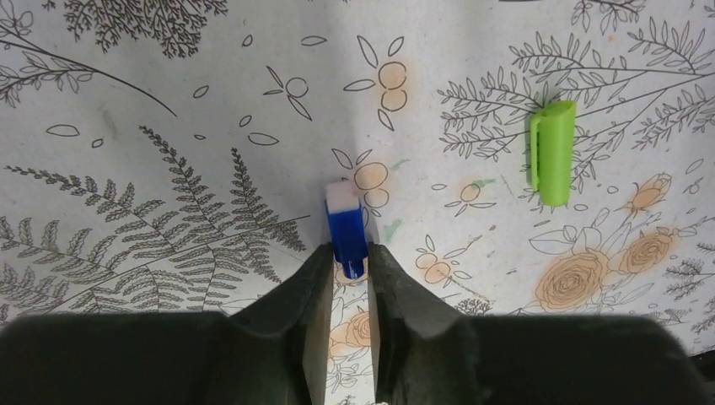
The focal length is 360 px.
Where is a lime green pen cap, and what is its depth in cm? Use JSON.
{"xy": [552, 152], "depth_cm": 13.5}
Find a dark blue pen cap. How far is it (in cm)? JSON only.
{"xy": [345, 226], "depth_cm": 13.2}
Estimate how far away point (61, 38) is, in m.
0.099
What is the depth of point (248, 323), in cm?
6.9
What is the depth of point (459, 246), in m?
0.162
